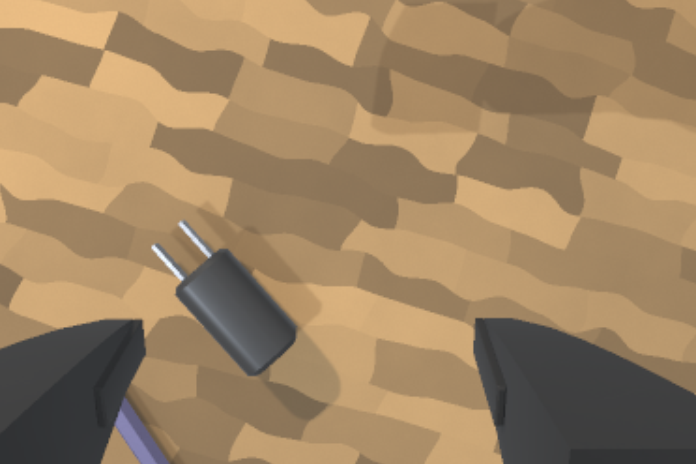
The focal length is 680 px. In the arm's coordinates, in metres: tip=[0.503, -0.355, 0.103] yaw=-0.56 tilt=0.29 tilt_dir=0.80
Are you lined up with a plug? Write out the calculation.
Plug: pixel (232, 307)
Going straight down, the gripper lands at: (311, 253)
Error right in the picture ≈ -0.027 m
Error up in the picture ≈ -0.016 m
Picture right, in the arm's axes = (cos(yaw), sin(yaw)) = (cos(-0.56), sin(-0.56)) = (0.847, -0.531)
Picture up, in the arm's axes = (-sin(yaw), cos(yaw)) = (0.531, 0.847)
Move = error right × picture right + error up × picture up = -0.027 × (0.847, -0.531) + (-0.016) × (0.531, 0.847) = (-0.031, 0.001) m
Goal = tip + move = (0.503, -0.355) + (-0.031, 0.001) = (0.472, -0.354) m
Length of the move = √((-0.031)² + 0.001²) = 0.031 m
Lined up (within 0.02 m)? 0.031 ≥ 0.02, so no
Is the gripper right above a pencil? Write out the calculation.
Pencil: pixel (148, 455)
Going straight down, the gripper lands at: (311, 253)
Error right in the picture ≈ -0.059 m
Error up in the picture ≈ -0.073 m
Picture right, in the arm's axes = (cos(yaw), sin(yaw)) = (cos(-0.56), sin(-0.56)) = (0.847, -0.531)
Picture up, in the arm's axes = (-sin(yaw), cos(yaw)) = (0.531, 0.847)
Move = error right × picture right + error up × picture up = -0.059 × (0.847, -0.531) + (-0.073) × (0.531, 0.847) = (-0.089, -0.031) m
Goal = tip + move = (0.503, -0.355) + (-0.089, -0.031) = (0.414, -0.386) m
Length of the move = √((-0.089)² + (-0.031)²) = 0.094 m
Lined up (within 0.02 m)? 0.094 ≥ 0.02, so no
